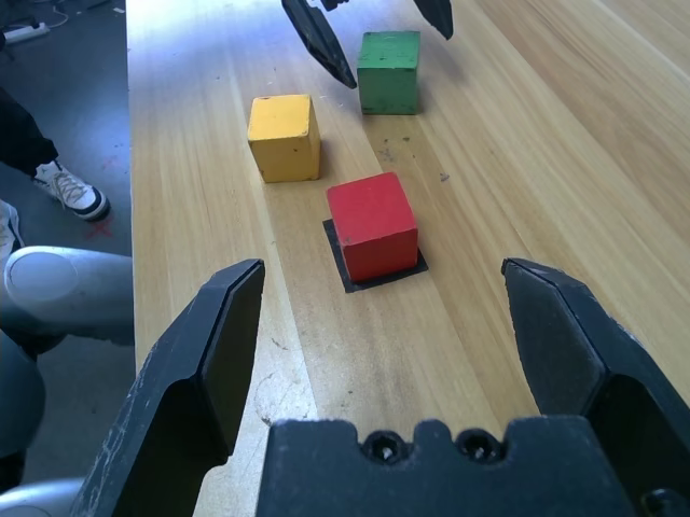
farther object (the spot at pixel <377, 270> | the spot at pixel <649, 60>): the spot at pixel <649, 60>
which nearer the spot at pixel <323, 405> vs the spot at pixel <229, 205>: the spot at pixel <323, 405>
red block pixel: <373, 225>
